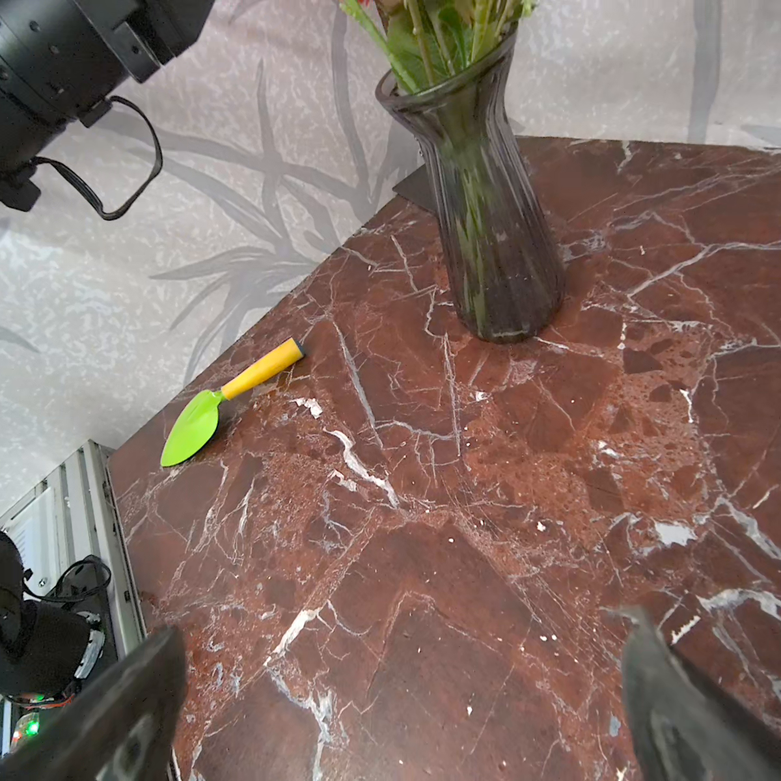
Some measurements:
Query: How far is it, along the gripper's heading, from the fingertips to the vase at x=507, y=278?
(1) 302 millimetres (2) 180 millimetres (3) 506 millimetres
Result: 1
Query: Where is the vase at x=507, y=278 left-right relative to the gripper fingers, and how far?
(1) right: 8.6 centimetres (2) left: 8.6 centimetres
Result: 1
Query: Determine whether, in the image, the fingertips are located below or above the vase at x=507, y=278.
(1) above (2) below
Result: 2
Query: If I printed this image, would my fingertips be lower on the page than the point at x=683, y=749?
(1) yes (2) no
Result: 2
